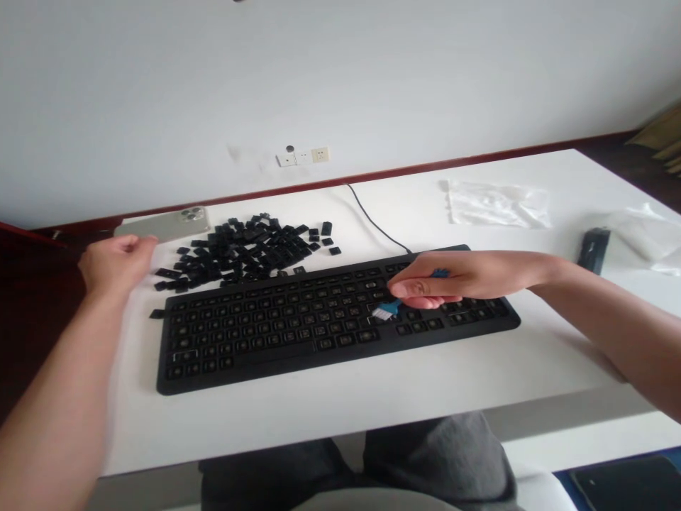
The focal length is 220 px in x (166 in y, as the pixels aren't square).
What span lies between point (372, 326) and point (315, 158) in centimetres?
115.0

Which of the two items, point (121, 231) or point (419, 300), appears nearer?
point (419, 300)

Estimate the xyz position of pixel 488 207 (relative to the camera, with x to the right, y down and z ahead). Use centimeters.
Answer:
(24.4, -10.4, 37.4)

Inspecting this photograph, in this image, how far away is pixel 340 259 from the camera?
1.064 ft

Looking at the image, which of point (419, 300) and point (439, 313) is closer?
point (419, 300)

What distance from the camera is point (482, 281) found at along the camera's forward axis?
0.19 meters

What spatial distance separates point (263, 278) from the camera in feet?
1.03

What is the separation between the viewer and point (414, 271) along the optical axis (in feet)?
0.71

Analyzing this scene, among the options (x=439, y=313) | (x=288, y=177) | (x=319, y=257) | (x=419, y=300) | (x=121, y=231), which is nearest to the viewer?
(x=419, y=300)

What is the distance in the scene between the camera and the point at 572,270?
18.8 centimetres

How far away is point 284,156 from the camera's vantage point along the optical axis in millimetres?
1080

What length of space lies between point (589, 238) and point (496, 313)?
20.3 centimetres

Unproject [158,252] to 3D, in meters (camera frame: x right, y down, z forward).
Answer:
(-0.299, -0.007, 0.347)

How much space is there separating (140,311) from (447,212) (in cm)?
50.9

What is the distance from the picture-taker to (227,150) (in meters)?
1.00

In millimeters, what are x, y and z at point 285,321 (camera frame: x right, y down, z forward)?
(-69, 108, 272)

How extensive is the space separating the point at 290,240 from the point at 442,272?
0.769 ft

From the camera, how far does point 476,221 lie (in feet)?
1.18

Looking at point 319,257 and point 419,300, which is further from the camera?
point 319,257

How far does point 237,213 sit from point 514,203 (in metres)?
0.48

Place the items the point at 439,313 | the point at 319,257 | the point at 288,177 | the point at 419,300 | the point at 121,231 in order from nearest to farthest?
1. the point at 419,300
2. the point at 439,313
3. the point at 319,257
4. the point at 121,231
5. the point at 288,177

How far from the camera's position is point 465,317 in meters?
0.27

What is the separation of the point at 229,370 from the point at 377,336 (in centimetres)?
17.7
